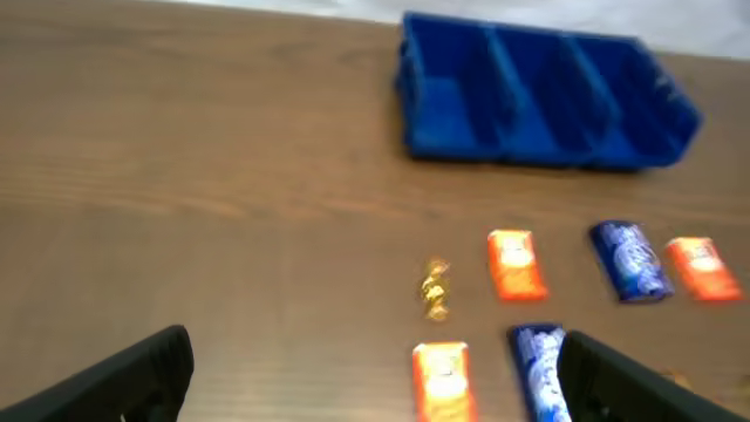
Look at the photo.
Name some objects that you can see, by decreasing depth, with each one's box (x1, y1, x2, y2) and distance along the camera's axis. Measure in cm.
- blue compartment tray: [396, 13, 701, 170], 45.2 cm
- orange snack packet: [667, 237, 742, 300], 36.4 cm
- orange snack packet: [488, 230, 548, 300], 33.7 cm
- blue snack packet: [589, 220, 674, 302], 33.0 cm
- gold wrapped candy: [421, 258, 449, 321], 31.7 cm
- gold wrapped candy: [661, 370, 693, 390], 30.2 cm
- blue snack packet: [509, 324, 572, 422], 28.0 cm
- orange snack packet: [412, 342, 477, 422], 27.8 cm

